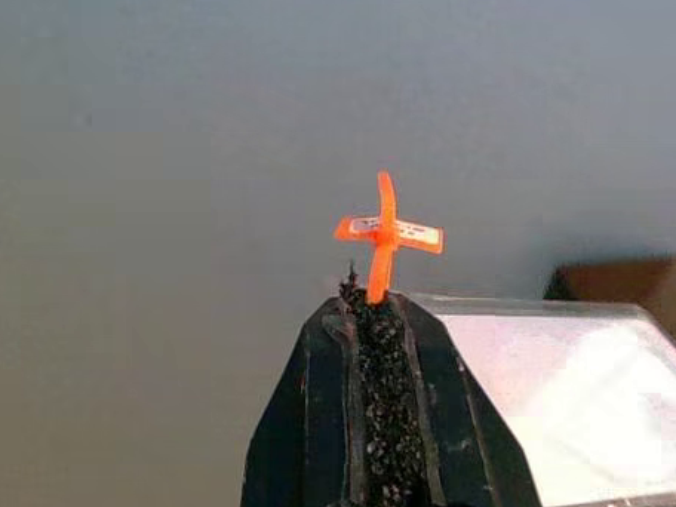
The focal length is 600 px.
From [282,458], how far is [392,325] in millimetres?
30

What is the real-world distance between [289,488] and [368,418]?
0.55 inches

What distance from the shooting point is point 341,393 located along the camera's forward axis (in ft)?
0.26

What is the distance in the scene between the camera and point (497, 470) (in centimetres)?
7.2

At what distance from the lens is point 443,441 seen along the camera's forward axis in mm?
74

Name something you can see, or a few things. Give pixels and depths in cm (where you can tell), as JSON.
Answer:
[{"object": "clear card sleeve", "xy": [587, 406]}, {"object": "small orange tag", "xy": [386, 236], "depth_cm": 10.9}]

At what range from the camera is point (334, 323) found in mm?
94

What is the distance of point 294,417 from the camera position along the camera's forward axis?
7.7cm

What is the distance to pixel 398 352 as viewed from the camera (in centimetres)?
8.8

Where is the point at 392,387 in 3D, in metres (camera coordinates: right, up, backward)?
(0.007, -0.018, -0.082)

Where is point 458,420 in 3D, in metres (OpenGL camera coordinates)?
(0.015, -0.021, -0.077)

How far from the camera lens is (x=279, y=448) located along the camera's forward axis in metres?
0.07

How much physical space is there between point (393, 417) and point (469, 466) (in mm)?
11

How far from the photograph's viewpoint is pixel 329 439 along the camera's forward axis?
0.241 ft

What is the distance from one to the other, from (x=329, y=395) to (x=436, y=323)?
23 millimetres
